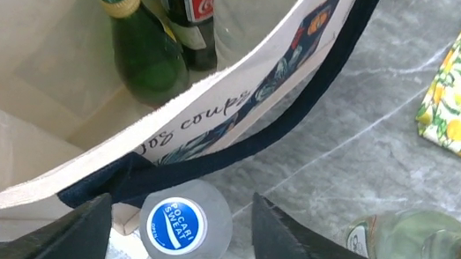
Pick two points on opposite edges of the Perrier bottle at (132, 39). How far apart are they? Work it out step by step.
Physical size: about 4.6 cm
Edges: (115, 51), (161, 21)
Size in pixels = sqrt((161 - 115)^2 + (51 - 21)^2) = 55 px
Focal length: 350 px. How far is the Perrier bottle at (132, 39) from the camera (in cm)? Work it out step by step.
Distance from the camera = focal length * physical size / size in pixels = 350 * 4.6 / 55 = 29.3 cm
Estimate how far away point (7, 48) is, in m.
0.249
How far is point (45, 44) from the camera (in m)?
0.278
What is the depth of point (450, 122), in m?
0.349
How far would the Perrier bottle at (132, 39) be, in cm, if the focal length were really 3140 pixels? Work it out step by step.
Distance from the camera = focal length * physical size / size in pixels = 3140 * 4.6 / 55 = 262.6 cm
